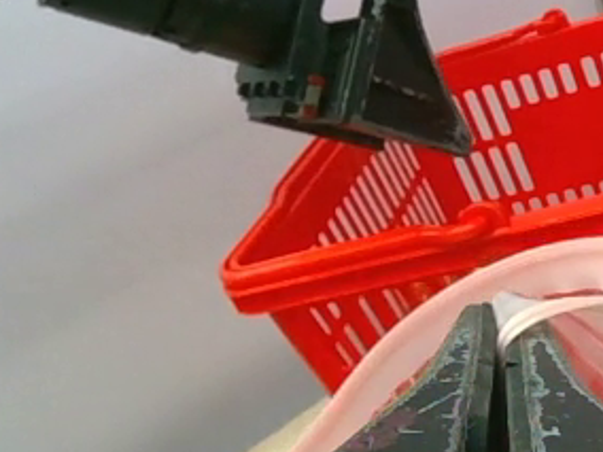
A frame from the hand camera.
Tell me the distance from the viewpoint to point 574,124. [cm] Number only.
68.0
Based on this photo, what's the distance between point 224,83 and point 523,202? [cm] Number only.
27.3
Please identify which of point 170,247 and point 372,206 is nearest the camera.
point 372,206
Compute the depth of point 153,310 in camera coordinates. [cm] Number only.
81.9
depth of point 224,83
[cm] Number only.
80.9
